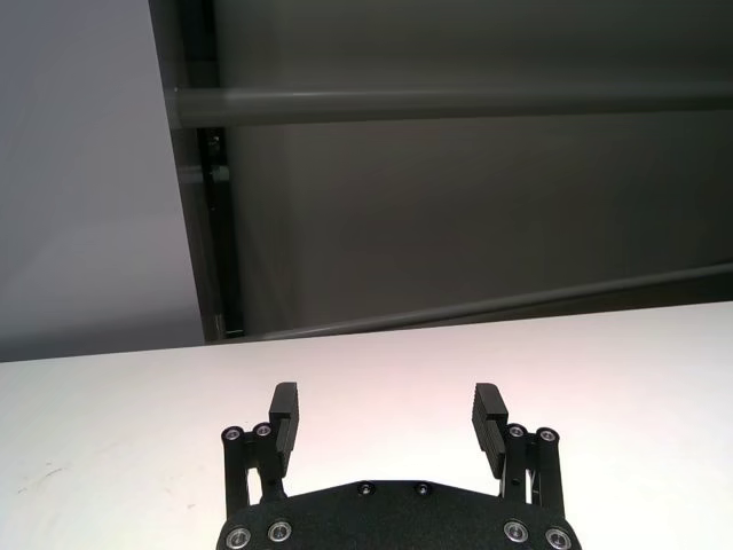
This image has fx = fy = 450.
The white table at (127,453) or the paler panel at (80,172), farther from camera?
paler panel
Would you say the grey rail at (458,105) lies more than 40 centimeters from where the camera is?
yes
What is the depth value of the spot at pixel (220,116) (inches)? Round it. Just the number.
22
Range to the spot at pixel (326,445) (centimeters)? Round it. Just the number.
31
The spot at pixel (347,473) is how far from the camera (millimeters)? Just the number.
283
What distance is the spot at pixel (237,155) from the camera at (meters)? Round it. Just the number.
0.81
